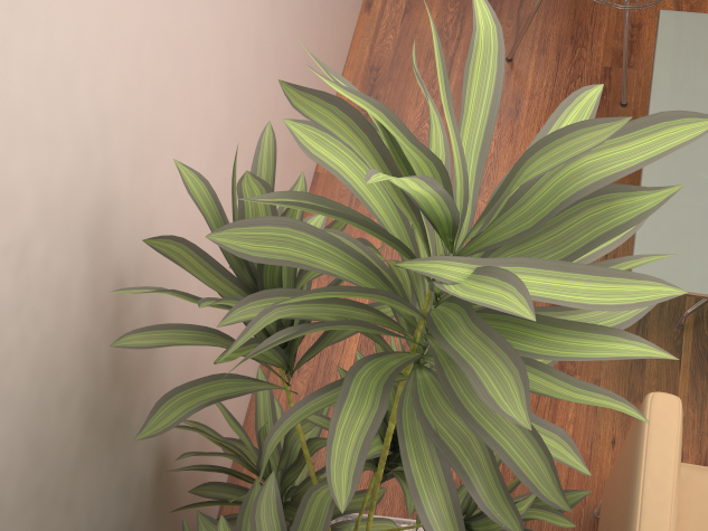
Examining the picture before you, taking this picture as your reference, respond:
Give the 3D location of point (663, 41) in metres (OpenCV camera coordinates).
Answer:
(0.89, -0.64, 2.91)

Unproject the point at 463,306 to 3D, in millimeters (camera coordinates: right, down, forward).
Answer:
(133, 51, 1211)

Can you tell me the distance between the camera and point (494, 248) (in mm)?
1259

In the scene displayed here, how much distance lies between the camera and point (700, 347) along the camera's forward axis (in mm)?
3032

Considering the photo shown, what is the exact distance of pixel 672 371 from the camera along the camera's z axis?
300 cm

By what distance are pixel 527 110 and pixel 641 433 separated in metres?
1.69

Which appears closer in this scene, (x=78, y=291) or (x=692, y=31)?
(x=78, y=291)

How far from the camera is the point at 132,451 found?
215 centimetres

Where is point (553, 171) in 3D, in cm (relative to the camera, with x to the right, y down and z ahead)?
(23, -11, 116)

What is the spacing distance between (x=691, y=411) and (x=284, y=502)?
1328 millimetres

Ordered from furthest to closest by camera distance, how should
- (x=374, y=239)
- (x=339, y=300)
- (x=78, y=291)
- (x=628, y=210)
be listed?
(x=374, y=239), (x=78, y=291), (x=339, y=300), (x=628, y=210)

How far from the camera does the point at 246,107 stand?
2616 millimetres

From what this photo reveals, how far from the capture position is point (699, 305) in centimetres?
301

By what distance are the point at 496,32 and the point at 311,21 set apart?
2.04 metres

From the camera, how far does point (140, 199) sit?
2.00m

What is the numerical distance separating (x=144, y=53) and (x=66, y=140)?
0.34 m

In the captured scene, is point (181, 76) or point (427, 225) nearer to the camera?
point (427, 225)

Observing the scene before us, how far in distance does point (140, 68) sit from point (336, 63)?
67.8 inches

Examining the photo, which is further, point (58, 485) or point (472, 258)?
point (58, 485)

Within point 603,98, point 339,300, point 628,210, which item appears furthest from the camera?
point 603,98

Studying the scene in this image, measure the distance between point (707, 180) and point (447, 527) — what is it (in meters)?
1.65

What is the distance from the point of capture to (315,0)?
3.17 meters

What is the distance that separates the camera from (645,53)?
362cm
